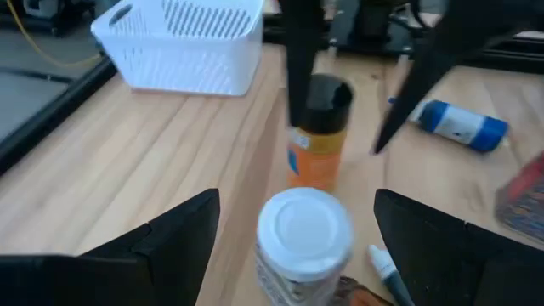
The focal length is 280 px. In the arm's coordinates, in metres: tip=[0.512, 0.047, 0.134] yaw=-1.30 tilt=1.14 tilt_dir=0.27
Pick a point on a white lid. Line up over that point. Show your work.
White lid: at (303, 234)
Where the gripper would land: (296, 235)
Error right in the picture ≈ 0.003 m
Error up in the picture ≈ 0.000 m
Picture right, in the arm's axes = (cos(yaw), sin(yaw)) = (cos(-1.30), sin(-1.30)) = (0.267, -0.964)
Picture up, in the arm's axes = (-sin(yaw), cos(yaw)) = (0.964, 0.267)
Move = error right × picture right + error up × picture up = 0.003 × (0.267, -0.964) + 0.000 × (0.964, 0.267) = (0.001, -0.003) m
New position = tip + move = (0.512, 0.047) + (0.001, -0.003) = (0.513, 0.044) m
Distance to move = √(0.001² + (-0.003)²) = 0.003 m
Lined up before moving (within 0.02 m)? 0.003 < 0.02, so yes
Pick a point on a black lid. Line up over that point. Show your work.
Black lid: at (330, 105)
Where the gripper would land: (296, 235)
Error right in the picture ≈ 0.027 m
Error up in the picture ≈ 0.089 m
Picture right, in the arm's axes = (cos(yaw), sin(yaw)) = (cos(-1.30), sin(-1.30)) = (0.267, -0.964)
Picture up, in the arm's axes = (-sin(yaw), cos(yaw)) = (0.964, 0.267)
Move = error right × picture right + error up × picture up = 0.027 × (0.267, -0.964) + 0.089 × (0.964, 0.267) = (0.093, -0.002) m
New position = tip + move = (0.512, 0.047) + (0.093, -0.002) = (0.605, 0.045) m
Distance to move = √(0.093² + (-0.002)²) = 0.093 m
Lined up before moving (within 0.02 m)? 0.093 ≥ 0.02, so no
